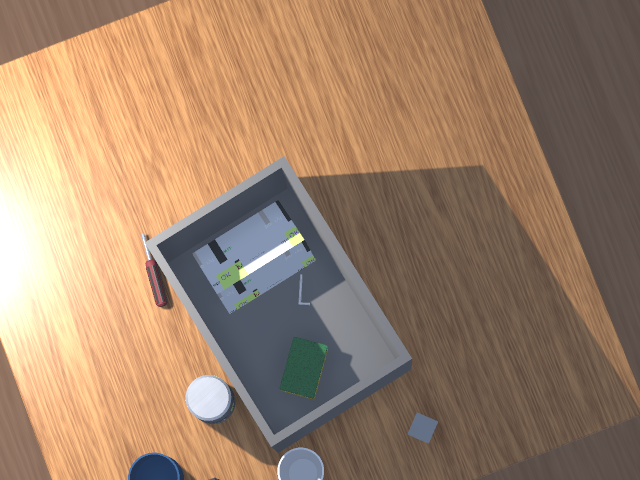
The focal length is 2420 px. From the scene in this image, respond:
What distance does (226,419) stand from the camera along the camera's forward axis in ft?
13.102

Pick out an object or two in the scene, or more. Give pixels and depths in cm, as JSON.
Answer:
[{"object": "screwdriver", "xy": [155, 278], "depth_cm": 401.6}, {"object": "sponge", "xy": [303, 368], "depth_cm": 396.9}]

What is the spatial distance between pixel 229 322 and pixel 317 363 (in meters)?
0.168

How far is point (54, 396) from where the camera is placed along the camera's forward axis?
4.015 m

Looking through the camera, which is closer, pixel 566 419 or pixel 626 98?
pixel 566 419

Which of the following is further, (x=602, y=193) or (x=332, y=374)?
(x=602, y=193)

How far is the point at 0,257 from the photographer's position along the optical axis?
13.282ft

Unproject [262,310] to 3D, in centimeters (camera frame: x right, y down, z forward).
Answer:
(-9.6, 11.7, 402.0)

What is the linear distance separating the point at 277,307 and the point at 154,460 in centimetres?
32.4

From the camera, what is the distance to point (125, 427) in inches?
157.66

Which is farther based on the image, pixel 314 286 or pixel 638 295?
pixel 638 295

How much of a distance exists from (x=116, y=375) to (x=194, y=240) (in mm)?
262

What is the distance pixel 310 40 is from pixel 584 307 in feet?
2.108

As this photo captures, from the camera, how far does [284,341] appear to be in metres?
4.012

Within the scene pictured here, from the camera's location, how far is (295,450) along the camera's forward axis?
3898 millimetres

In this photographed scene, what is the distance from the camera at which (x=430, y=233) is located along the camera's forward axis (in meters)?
4.030

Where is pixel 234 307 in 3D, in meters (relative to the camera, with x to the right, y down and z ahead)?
(-0.140, 0.111, 3.965)

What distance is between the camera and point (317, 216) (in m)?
3.818
